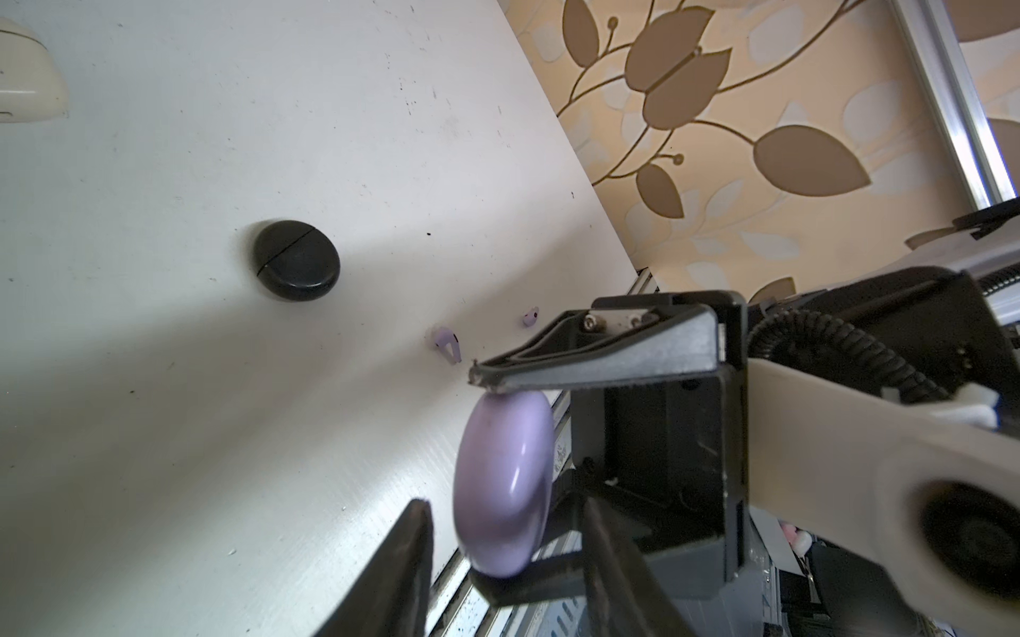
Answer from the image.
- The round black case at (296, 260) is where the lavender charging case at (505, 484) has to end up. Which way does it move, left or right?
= left
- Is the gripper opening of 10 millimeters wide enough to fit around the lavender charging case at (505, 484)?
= No
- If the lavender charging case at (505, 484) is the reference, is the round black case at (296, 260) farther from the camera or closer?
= farther
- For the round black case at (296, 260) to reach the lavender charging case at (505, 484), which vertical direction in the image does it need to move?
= down
